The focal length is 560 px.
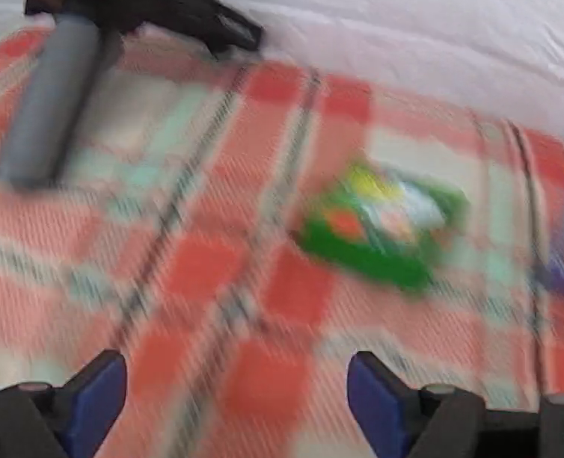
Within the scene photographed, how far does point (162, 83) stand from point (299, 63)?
117mm

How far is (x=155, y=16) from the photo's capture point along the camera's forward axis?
30.7cm

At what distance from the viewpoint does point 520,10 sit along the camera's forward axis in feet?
1.150

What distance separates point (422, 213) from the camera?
25.0 cm

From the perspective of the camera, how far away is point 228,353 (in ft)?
0.698

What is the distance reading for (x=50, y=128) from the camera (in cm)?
26.5

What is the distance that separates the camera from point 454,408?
95 millimetres

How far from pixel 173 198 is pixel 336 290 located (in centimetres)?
9.3

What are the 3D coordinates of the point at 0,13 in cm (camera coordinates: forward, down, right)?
(42.3, -19.3, -24.5)

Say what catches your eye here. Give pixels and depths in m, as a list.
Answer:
- green carton (380, 228): 0.241 m

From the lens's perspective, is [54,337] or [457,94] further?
[457,94]

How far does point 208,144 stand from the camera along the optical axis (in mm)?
309

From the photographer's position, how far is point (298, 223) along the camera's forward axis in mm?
264

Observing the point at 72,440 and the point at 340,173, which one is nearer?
the point at 72,440

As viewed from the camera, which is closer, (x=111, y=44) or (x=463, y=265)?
(x=463, y=265)

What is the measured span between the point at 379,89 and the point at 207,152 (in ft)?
0.505

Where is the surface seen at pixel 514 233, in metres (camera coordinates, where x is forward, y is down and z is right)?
(0.295, 0.002, 0.130)

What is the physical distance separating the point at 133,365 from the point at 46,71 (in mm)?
159
